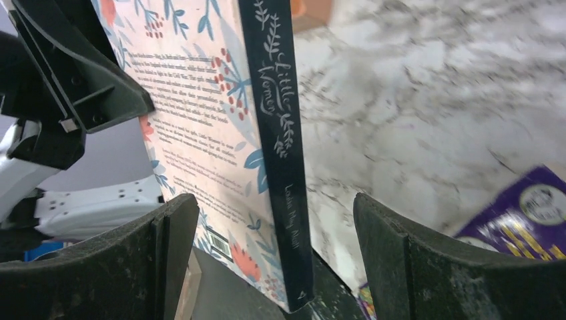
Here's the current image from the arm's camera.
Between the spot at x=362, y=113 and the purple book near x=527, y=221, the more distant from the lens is the spot at x=362, y=113.
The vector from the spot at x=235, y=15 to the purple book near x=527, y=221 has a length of 206 mm.
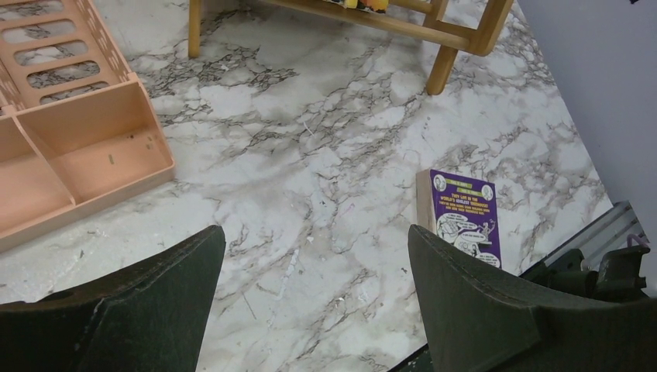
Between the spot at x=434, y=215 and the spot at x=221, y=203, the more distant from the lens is the spot at x=434, y=215.
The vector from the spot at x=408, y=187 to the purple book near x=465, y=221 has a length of 90 mm.
